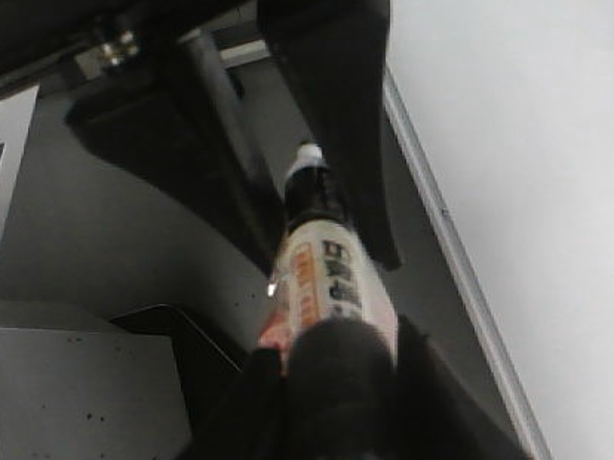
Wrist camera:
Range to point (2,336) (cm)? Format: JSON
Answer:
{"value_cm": 62.5}
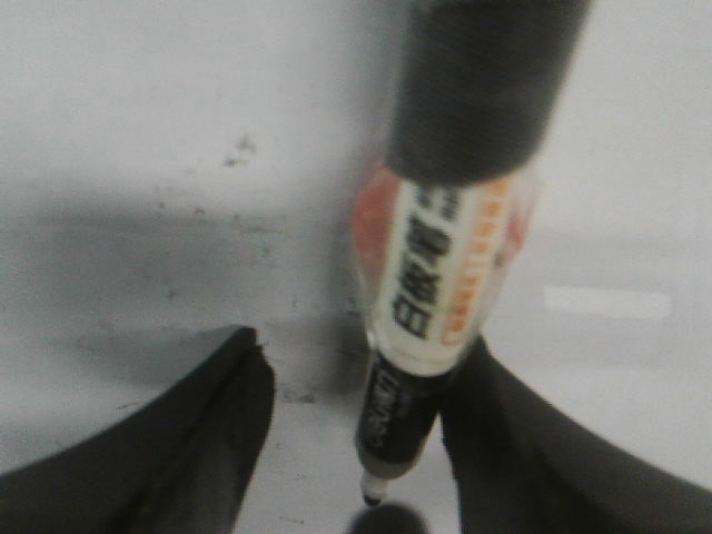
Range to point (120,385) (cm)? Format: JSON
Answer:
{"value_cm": 13.8}
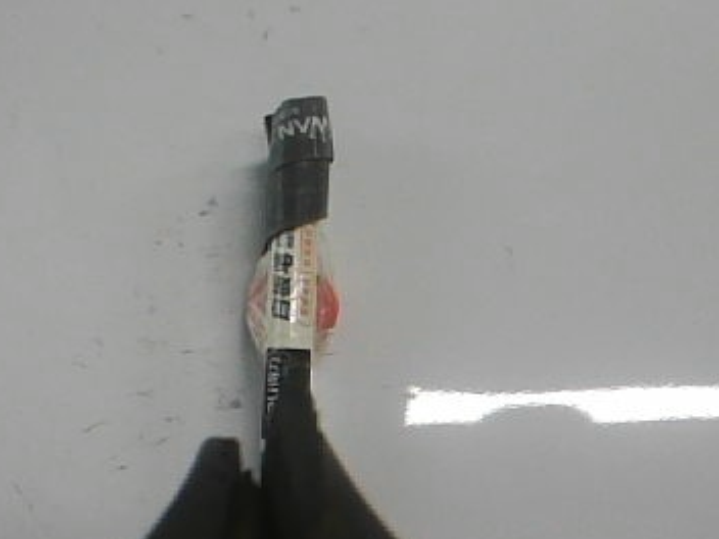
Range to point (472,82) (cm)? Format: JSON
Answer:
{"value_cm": 35.0}
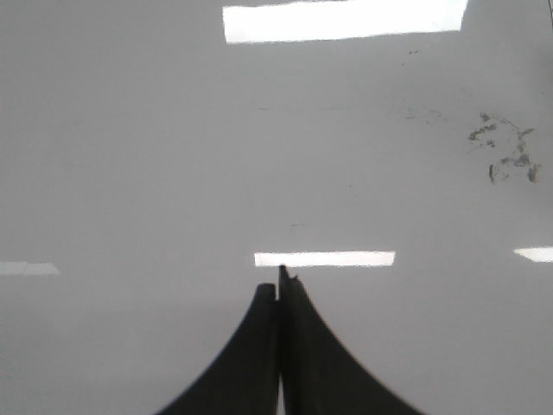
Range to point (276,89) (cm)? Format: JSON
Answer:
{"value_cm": 35.8}
